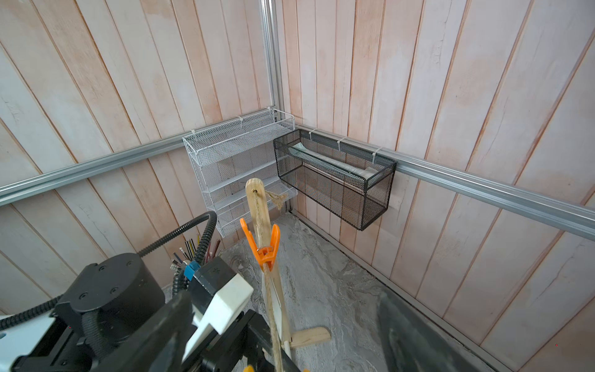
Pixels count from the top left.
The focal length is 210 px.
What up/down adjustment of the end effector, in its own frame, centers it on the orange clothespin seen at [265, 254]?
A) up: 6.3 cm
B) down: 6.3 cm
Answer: B
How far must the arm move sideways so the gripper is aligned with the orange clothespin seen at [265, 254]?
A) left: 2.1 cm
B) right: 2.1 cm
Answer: A
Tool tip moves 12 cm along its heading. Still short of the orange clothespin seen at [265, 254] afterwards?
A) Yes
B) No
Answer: B
